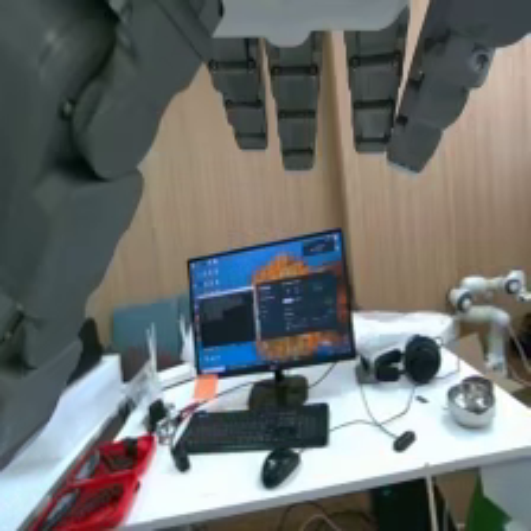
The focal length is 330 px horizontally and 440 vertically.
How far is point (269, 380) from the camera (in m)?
1.206
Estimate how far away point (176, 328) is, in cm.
252.0
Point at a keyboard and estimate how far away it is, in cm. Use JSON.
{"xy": [302, 427], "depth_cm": 90.9}
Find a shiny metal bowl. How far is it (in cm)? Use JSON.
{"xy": [470, 401], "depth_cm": 81.7}
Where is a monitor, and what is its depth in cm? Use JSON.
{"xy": [276, 306], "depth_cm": 110.1}
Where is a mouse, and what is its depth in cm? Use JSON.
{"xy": [280, 463], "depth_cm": 76.8}
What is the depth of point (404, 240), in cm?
255.1
